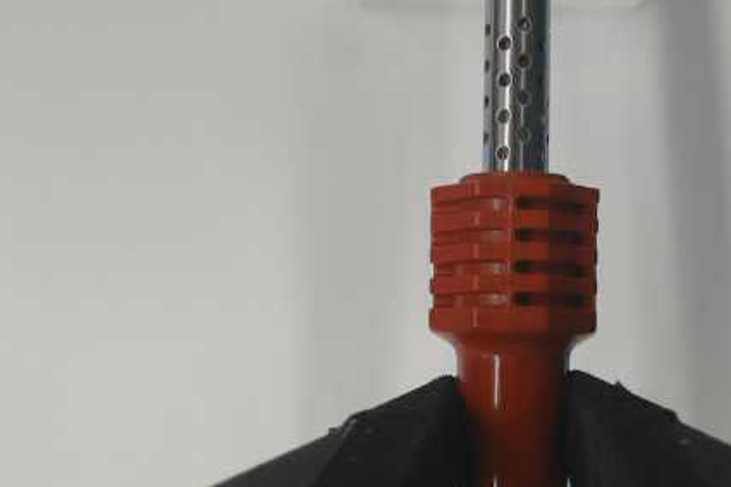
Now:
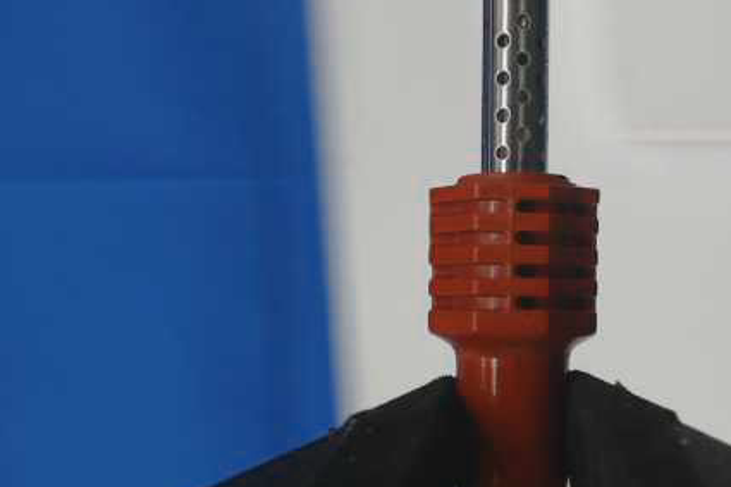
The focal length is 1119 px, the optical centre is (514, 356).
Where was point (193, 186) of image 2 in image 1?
out of view
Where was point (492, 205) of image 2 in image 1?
moved
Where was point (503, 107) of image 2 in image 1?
moved
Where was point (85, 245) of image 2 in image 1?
out of view
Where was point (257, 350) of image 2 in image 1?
out of view
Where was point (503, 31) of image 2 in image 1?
moved
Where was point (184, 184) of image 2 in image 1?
out of view
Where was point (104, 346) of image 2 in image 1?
out of view
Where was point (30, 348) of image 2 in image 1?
out of view
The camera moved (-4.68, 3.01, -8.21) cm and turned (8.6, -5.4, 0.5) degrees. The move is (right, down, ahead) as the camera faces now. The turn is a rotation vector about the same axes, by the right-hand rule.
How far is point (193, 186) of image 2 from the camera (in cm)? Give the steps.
In image 1: out of view, so can't triangulate
Depth by eye ≈ 31.0 cm
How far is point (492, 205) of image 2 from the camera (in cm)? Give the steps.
In image 1: it moved, so can't triangulate
Depth by eye ≈ 15.3 cm
